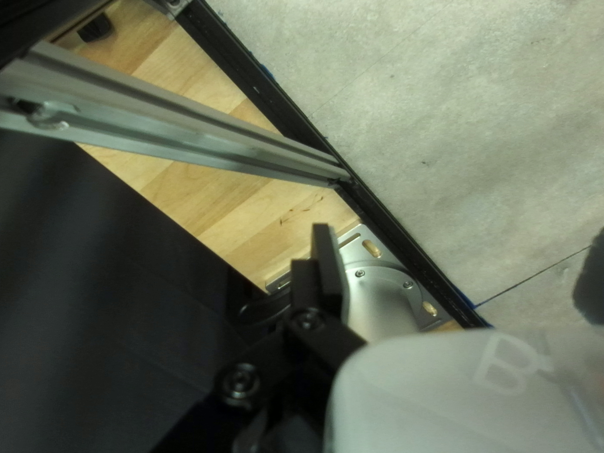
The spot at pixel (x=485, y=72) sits 0.361 m from the camera.
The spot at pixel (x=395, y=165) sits 0.404 m from the camera.
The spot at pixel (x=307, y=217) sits 0.432 m from the camera.
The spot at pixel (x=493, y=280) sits 0.504 m from the camera.
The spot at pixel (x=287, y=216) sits 0.429 m from the camera.
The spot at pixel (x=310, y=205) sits 0.424 m from the camera.
